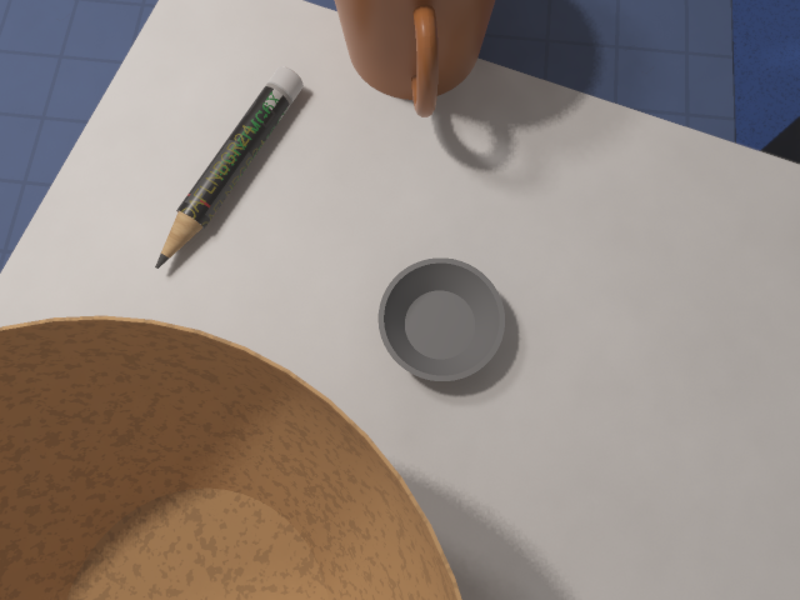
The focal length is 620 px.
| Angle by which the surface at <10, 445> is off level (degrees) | 66 |
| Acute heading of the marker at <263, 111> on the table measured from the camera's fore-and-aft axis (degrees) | 32 |
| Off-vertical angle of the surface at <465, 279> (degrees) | 35 |
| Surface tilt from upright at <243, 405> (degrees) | 24 |
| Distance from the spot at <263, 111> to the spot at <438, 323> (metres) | 0.150 |
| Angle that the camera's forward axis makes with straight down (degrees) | 15 |
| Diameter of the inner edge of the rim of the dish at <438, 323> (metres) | 0.057 |
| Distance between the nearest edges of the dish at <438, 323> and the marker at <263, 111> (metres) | 0.104 |
